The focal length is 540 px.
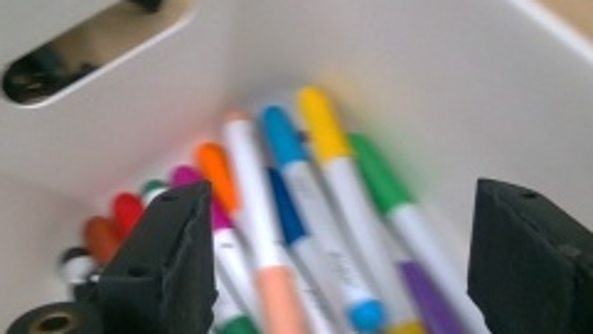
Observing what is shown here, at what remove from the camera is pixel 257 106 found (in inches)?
10.58

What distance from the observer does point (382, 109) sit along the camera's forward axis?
0.768 ft

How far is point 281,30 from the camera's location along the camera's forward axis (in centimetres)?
23.5

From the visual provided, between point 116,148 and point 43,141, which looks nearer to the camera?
point 43,141

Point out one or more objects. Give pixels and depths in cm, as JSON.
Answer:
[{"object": "markers", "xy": [318, 256], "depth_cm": 24.0}]

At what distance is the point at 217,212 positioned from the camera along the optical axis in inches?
10.01

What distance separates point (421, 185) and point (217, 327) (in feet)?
0.360

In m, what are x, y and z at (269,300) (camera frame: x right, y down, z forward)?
(-0.012, 0.057, 0.227)

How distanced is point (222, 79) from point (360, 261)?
4.07 inches

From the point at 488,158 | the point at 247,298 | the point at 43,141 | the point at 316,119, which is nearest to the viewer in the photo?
the point at 488,158

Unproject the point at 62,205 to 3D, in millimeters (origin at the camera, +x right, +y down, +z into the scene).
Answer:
(-105, 17, 241)

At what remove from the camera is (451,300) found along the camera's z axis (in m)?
0.227

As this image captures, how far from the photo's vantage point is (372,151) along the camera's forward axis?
0.258m

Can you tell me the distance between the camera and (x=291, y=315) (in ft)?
0.729

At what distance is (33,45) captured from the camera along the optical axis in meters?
0.184

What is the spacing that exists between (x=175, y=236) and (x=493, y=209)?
0.055 metres

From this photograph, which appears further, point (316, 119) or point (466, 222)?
point (316, 119)

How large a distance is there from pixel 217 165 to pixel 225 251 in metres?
0.045
